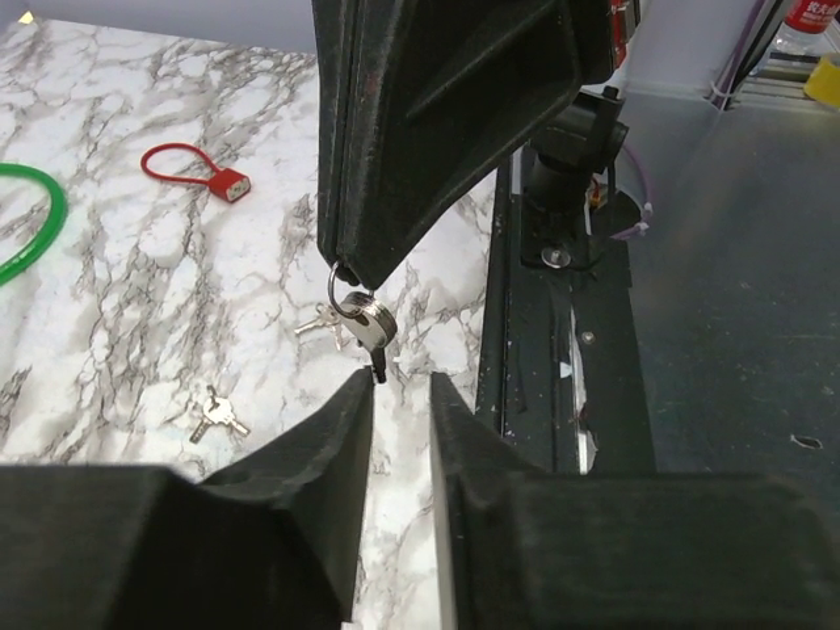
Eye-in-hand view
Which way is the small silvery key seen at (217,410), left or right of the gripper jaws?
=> left
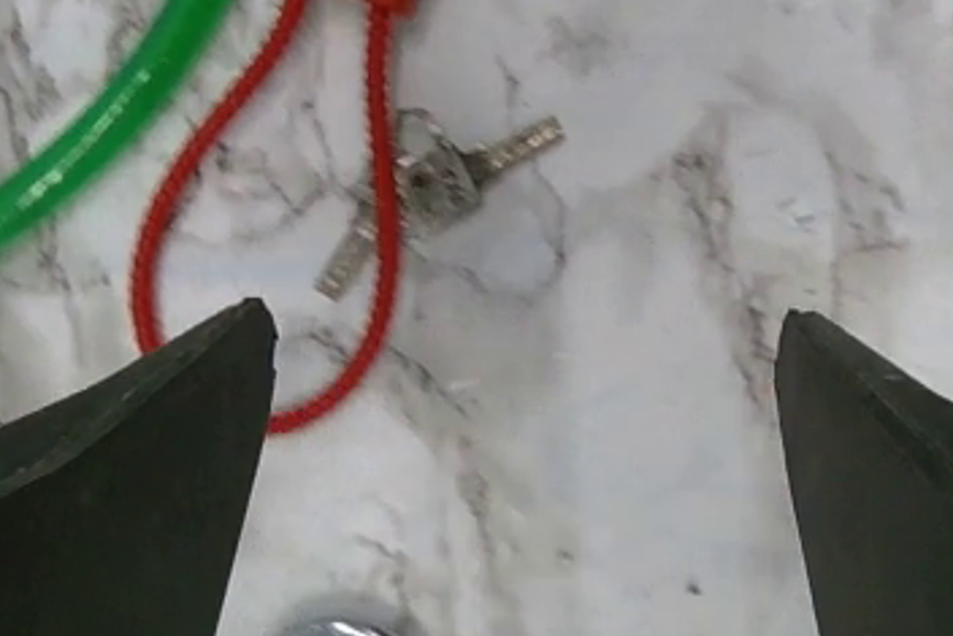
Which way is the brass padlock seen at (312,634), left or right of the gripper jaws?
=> left
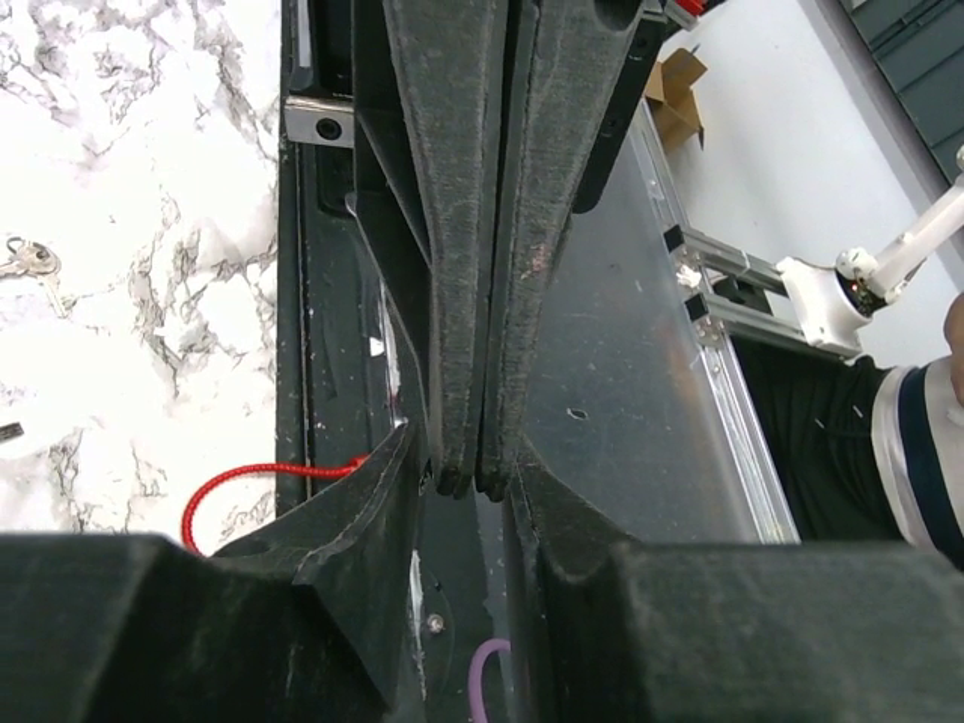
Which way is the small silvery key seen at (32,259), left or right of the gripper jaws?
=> left
